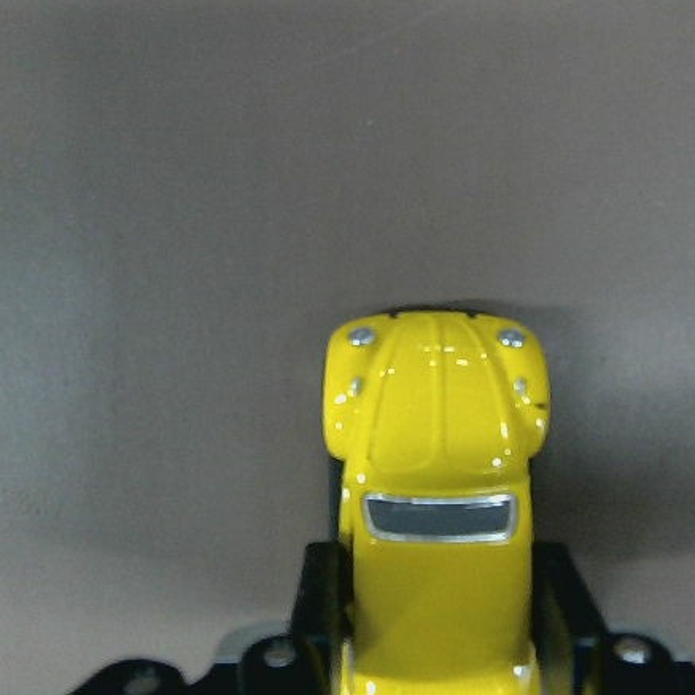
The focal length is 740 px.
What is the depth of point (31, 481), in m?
0.174
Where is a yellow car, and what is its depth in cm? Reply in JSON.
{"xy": [436, 399], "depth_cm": 14.6}
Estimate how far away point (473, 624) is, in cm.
13.8
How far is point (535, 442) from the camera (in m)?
0.149
